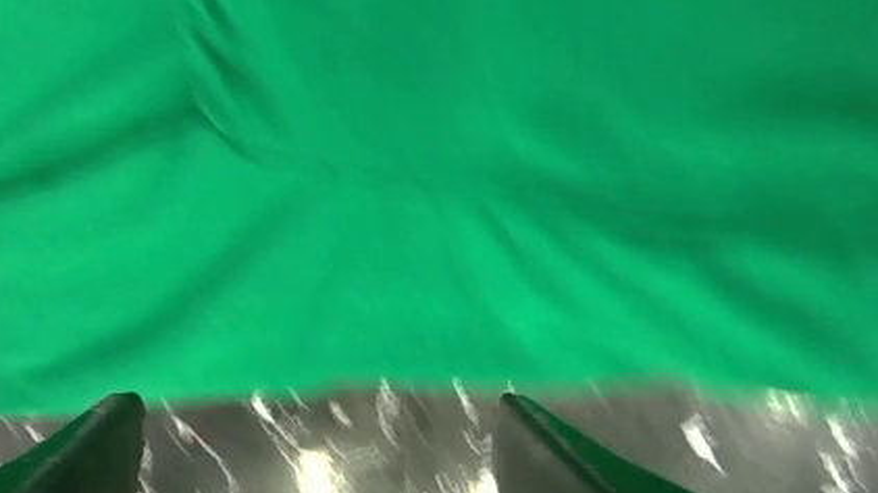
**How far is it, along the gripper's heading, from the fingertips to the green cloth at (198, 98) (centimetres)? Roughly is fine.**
13 cm

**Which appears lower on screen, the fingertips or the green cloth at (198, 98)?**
the fingertips

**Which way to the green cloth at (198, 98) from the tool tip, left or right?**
left

